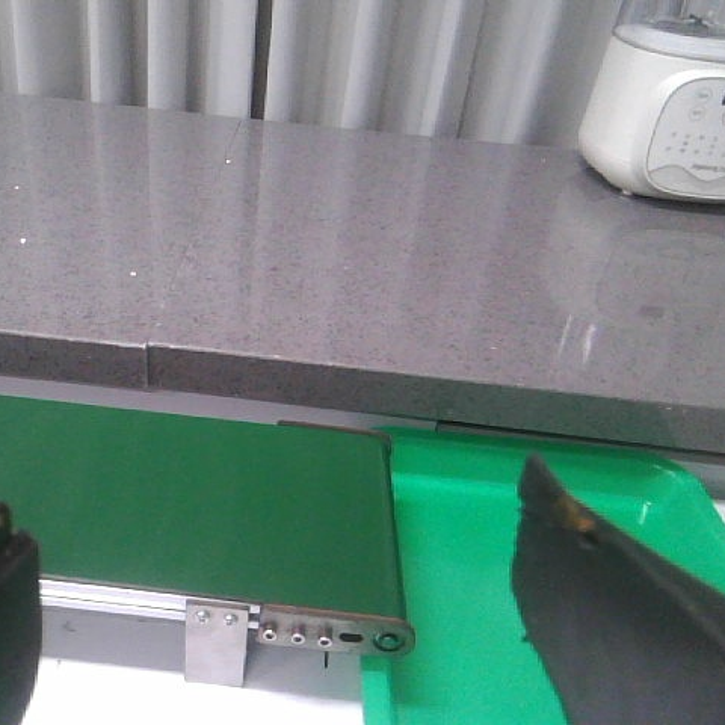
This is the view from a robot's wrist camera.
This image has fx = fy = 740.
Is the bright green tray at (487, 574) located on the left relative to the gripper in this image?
no
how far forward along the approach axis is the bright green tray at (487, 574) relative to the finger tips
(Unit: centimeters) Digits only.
32.5
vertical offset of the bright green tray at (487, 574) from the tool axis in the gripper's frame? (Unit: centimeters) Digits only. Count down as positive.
25.4
